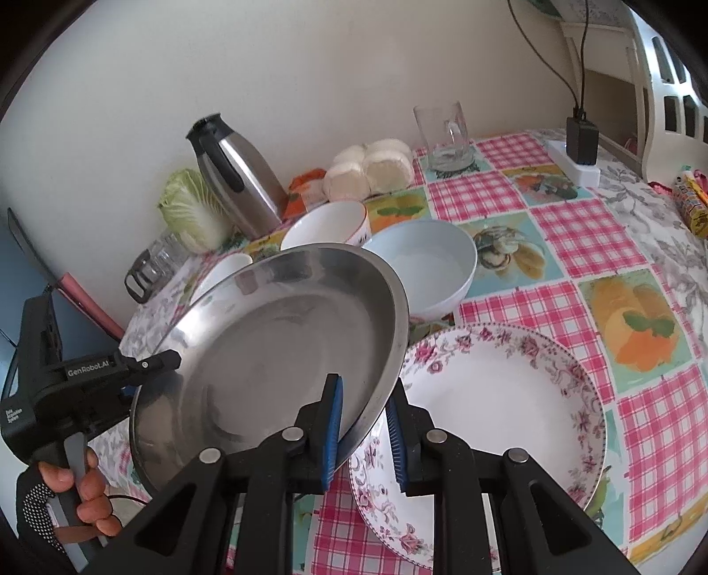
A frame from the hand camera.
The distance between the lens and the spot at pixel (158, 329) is 48.8 cm.
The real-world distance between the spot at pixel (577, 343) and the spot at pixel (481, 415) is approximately 10.6 cm.
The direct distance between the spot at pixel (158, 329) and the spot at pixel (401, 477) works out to 62.3 cm.
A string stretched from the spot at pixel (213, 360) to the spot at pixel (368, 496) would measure 16.9 cm.
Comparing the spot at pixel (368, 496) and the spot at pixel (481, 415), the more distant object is the spot at pixel (481, 415).
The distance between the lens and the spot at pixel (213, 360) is 21.2 cm.
